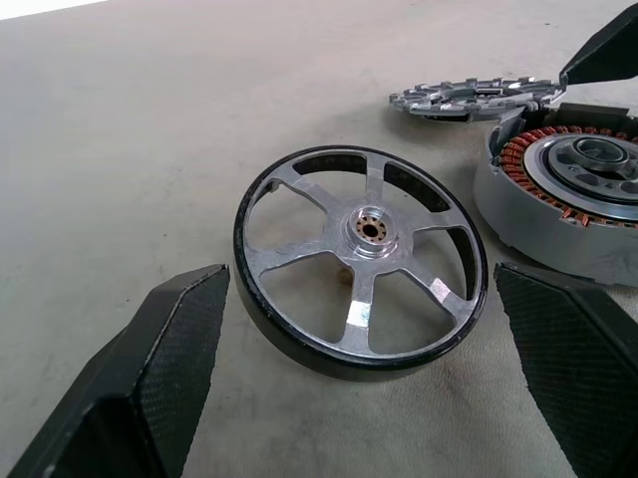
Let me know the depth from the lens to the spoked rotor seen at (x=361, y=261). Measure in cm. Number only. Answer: 10.3
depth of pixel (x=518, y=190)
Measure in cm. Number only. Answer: 13.6
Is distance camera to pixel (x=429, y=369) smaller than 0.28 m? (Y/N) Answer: Y
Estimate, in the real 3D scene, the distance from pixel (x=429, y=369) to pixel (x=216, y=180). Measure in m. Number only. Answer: 0.130
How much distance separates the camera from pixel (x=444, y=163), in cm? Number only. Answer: 19.4
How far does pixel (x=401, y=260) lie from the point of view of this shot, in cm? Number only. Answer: 10.5
